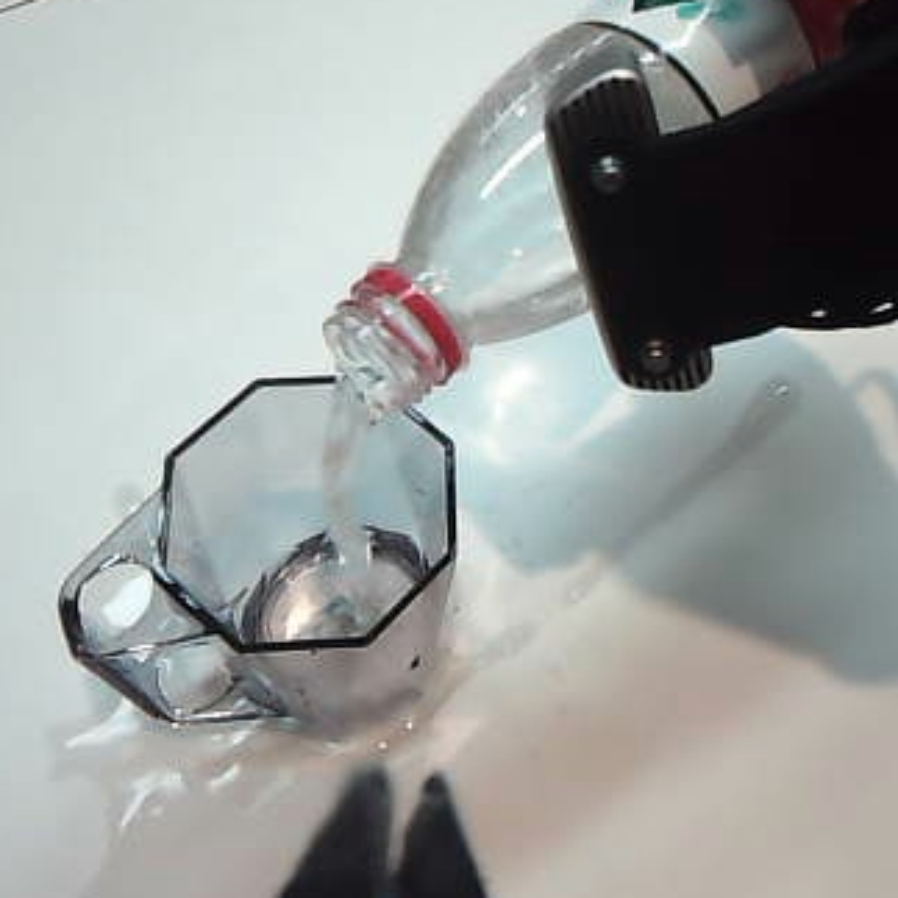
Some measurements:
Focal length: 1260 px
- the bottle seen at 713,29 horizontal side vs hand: right
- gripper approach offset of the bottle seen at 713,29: 21.0 centimetres
